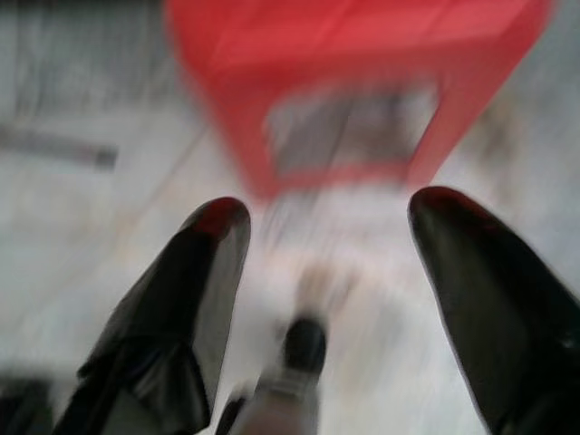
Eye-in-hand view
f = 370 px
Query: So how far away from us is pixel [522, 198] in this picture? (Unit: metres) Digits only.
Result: 0.630
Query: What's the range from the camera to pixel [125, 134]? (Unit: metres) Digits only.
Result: 0.741
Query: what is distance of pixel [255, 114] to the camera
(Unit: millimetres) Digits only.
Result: 280
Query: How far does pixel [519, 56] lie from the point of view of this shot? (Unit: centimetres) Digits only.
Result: 23.5
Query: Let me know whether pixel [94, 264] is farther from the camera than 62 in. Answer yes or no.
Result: no
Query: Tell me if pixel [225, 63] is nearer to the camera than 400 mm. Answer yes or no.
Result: yes
